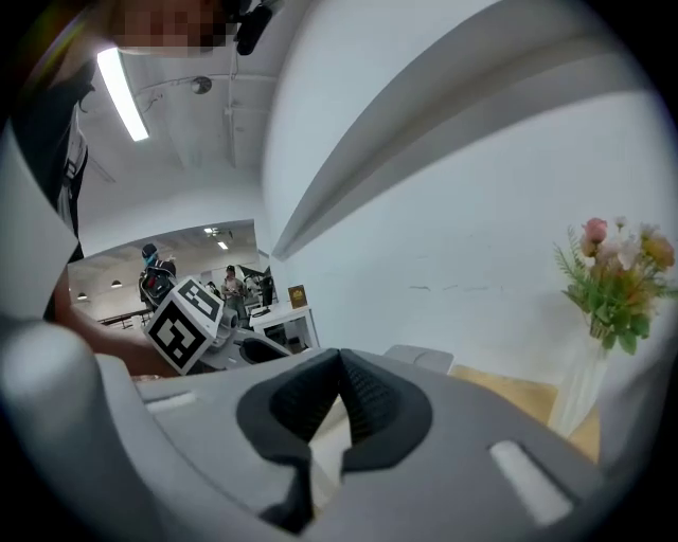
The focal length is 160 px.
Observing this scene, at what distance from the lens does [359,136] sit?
0.452 meters

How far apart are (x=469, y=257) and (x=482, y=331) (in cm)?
21.6

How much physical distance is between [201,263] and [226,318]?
638.3cm

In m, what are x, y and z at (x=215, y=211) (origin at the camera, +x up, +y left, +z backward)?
(1.020, 2.153, -2.277)

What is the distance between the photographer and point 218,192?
2306 millimetres

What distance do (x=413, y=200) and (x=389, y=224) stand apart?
0.449 feet

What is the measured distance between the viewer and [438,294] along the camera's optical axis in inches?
18.21

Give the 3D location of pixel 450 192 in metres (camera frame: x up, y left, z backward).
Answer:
(0.220, -0.315, -0.371)

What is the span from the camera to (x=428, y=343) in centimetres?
51.1

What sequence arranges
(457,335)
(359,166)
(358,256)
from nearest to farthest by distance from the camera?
1. (457,335)
2. (359,166)
3. (358,256)

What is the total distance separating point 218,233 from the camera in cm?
457.9

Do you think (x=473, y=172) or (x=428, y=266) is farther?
(x=428, y=266)

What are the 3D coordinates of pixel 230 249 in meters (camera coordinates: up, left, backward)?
(0.730, 3.896, -5.042)

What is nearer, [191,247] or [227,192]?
[227,192]

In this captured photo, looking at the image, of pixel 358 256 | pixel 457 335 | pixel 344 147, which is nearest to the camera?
pixel 457 335

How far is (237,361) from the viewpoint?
15.7 cm

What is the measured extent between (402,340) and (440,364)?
27.9 centimetres

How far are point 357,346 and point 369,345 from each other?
0.140 meters

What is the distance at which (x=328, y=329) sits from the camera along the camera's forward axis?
1331mm

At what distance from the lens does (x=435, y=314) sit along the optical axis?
0.477m

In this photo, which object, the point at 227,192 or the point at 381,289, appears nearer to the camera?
the point at 381,289

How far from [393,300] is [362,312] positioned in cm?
25.7

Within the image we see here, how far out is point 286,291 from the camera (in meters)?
2.590
